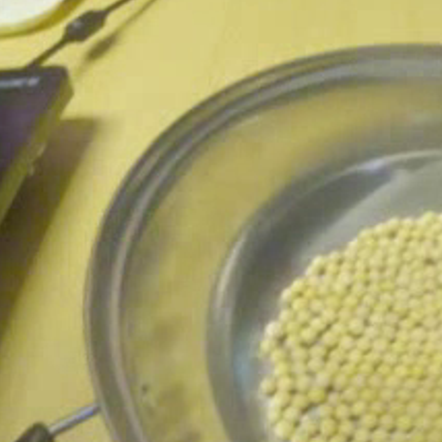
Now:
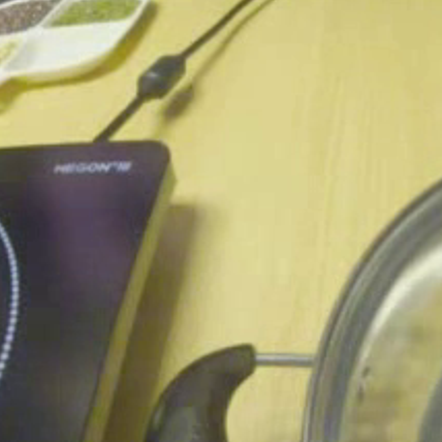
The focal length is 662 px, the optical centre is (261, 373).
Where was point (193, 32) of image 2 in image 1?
out of view
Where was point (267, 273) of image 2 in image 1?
hidden
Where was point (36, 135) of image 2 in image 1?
out of view
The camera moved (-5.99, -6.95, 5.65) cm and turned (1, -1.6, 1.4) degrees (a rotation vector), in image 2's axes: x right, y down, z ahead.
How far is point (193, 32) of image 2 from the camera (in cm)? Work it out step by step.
Match in image 1: out of view, so can't triangulate
Estimated depth ≈ 42.6 cm
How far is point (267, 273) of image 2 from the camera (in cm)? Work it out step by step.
Match in image 1: hidden, so can't triangulate
Estimated depth ≈ 29.0 cm
